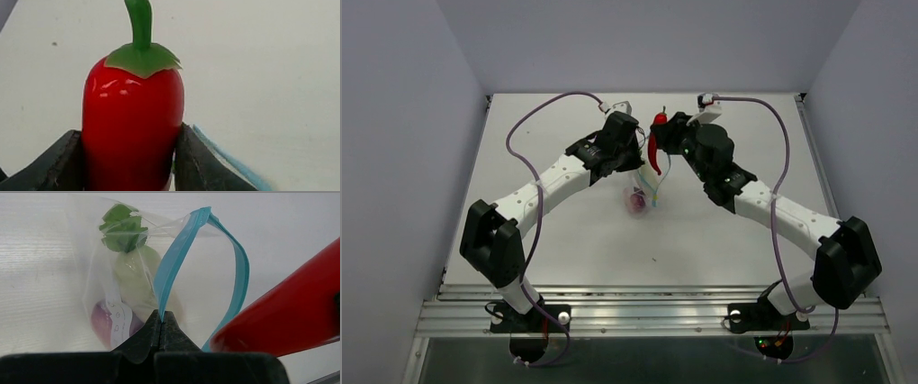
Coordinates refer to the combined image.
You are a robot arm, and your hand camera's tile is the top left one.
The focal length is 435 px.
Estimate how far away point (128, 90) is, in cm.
11.9
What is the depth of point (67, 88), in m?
0.599
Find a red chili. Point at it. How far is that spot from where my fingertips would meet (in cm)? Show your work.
Where the fingertips would meet: pixel (129, 139), depth ≈ 14.9 cm
Red chili: pixel (132, 113), depth ≈ 12.0 cm
Ahead = object depth − fingertip depth = 12.0 − 14.9 = -2.9 cm
Right of the fingertips ≈ 0.2 cm
Down from the fingertips ≈ -1.1 cm
Total distance = √(ahead² + right² + down²) = √((-2.9)² + 0.2² + (-1.1)²) = 3.1 cm
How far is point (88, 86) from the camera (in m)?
0.125
